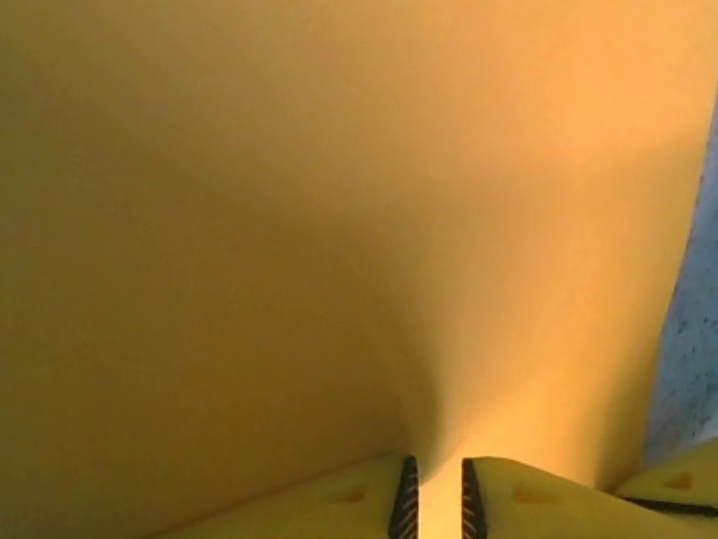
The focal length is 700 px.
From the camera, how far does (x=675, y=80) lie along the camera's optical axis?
0.101 meters

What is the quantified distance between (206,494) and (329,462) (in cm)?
1.5

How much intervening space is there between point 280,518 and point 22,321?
33 mm

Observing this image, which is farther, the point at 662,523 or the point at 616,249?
the point at 616,249

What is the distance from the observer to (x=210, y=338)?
67 mm

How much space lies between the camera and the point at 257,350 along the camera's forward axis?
71mm

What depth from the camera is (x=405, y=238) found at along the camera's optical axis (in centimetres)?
7.8

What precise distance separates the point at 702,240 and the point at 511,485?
0.243 feet

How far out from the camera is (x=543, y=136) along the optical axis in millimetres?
86

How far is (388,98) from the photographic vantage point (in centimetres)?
7.0

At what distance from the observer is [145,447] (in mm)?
68

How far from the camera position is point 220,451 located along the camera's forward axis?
2.88 inches

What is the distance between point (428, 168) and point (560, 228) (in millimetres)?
28

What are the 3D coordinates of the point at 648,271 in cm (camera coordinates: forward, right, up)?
(11.5, 4.9, 0.0)

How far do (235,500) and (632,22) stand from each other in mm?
77

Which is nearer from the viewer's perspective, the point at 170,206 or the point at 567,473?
the point at 170,206

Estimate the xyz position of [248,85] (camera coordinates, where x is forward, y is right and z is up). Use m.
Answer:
(0.061, -0.009, 0.016)

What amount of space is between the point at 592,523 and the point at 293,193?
4.4 centimetres

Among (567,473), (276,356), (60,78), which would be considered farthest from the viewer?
(567,473)

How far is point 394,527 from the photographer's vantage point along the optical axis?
2.90 inches

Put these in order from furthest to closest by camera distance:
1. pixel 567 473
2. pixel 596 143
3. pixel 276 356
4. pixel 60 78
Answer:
pixel 567 473
pixel 596 143
pixel 276 356
pixel 60 78

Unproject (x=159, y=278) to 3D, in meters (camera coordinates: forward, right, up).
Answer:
(0.063, -0.017, -0.001)

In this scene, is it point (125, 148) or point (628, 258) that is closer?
point (125, 148)
